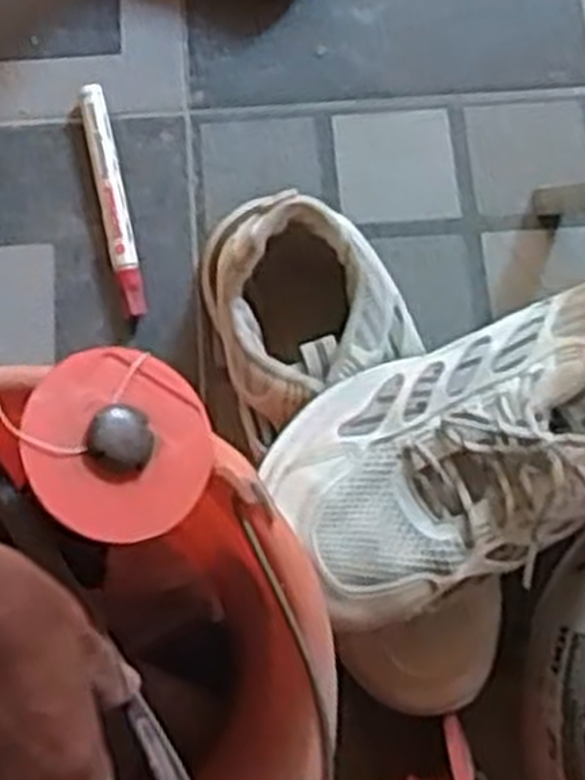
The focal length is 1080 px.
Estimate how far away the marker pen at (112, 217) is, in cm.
63.4
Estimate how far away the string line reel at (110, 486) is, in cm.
43.1
